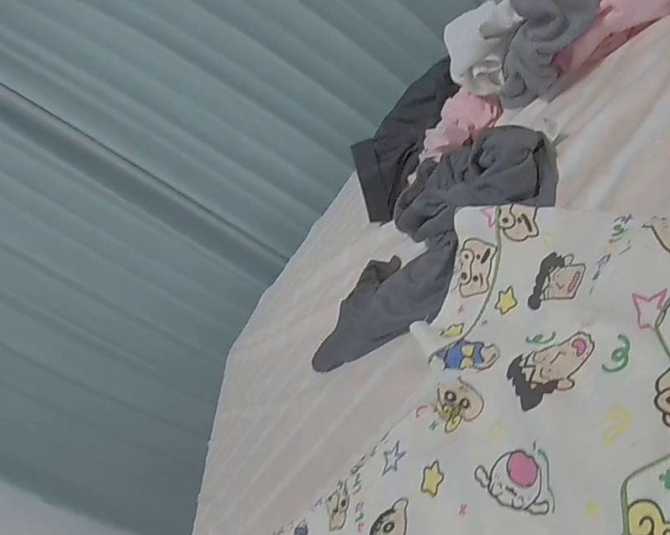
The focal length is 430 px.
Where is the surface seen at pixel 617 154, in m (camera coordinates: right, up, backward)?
(0.208, 0.097, -0.292)

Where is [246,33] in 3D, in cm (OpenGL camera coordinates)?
(-30.9, 79.0, -144.1)

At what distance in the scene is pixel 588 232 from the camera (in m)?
0.254

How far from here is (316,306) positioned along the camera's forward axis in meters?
0.776

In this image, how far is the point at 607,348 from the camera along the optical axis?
20.4 cm

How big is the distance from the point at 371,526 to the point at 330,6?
1585 mm

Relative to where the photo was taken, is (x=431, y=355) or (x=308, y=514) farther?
(x=308, y=514)

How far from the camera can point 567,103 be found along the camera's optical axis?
1.381 feet

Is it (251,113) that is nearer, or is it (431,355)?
(431,355)

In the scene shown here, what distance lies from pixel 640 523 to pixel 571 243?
0.190 meters

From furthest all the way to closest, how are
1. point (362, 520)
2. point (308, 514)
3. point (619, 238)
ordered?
point (308, 514) > point (362, 520) > point (619, 238)

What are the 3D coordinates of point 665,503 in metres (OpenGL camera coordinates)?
(0.129, -0.087, -0.122)

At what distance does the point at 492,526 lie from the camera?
19.8cm

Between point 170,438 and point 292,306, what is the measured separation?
1304 millimetres

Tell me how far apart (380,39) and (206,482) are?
145.8 cm

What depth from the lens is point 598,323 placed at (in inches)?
8.51

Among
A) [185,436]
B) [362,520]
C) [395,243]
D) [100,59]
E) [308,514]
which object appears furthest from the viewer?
[185,436]

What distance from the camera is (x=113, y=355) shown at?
5.610 ft

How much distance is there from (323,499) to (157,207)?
1.427m

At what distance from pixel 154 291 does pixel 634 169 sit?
166.2 cm

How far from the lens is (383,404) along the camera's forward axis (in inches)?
15.31

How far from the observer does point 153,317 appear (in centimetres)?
168.5

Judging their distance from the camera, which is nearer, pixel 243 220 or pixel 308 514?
pixel 308 514
